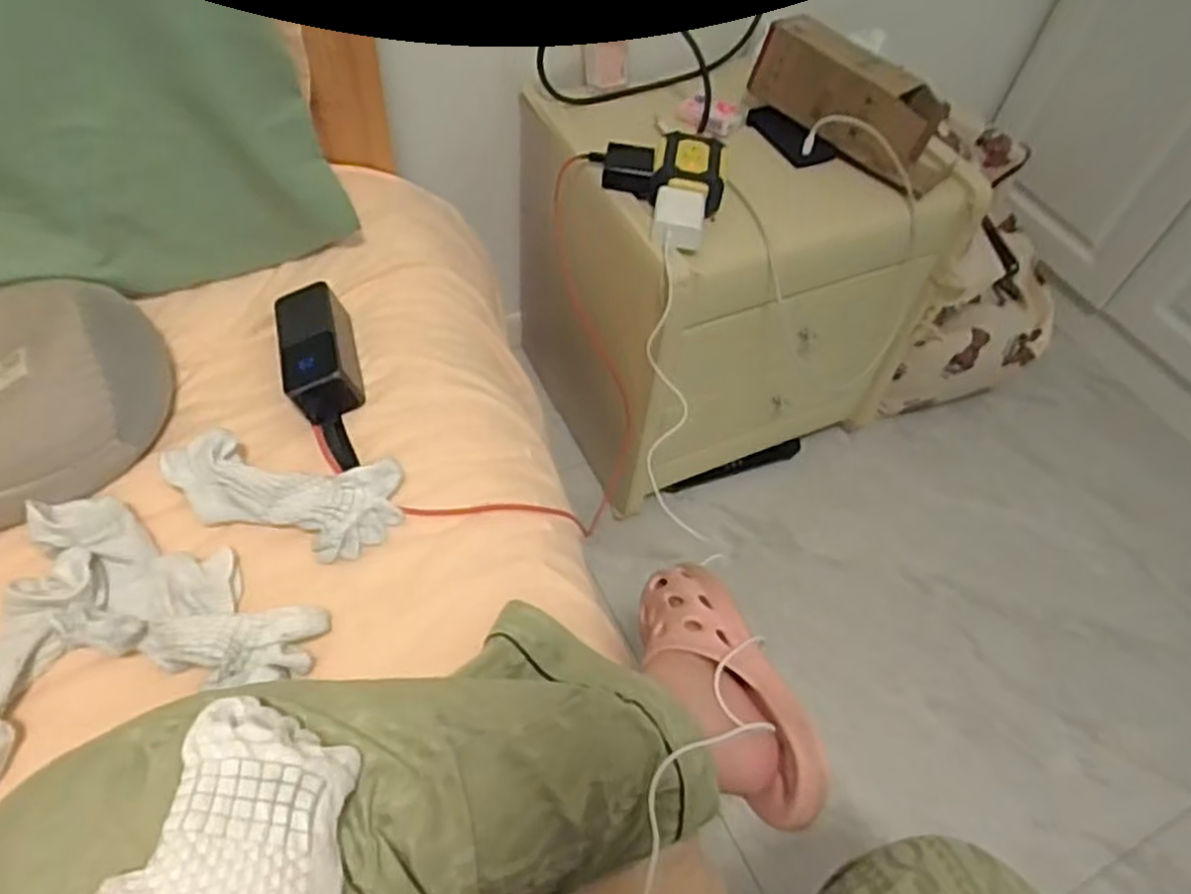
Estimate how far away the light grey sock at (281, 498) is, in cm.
60.7
